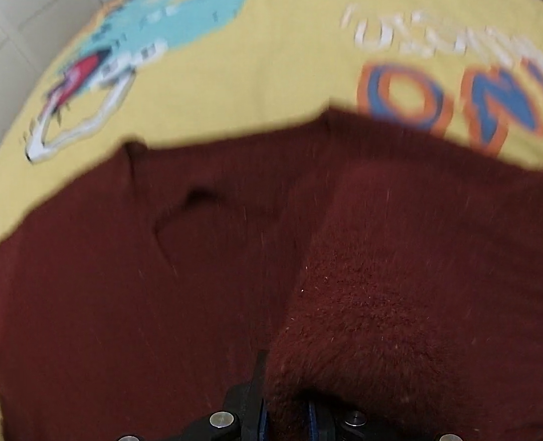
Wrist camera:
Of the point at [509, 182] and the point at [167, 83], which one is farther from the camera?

point at [167, 83]

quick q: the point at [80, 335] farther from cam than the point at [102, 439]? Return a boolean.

True

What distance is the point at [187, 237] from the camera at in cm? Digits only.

19.0

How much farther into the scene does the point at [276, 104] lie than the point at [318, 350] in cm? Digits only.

17.2

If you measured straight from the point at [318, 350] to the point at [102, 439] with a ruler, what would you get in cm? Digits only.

17.9

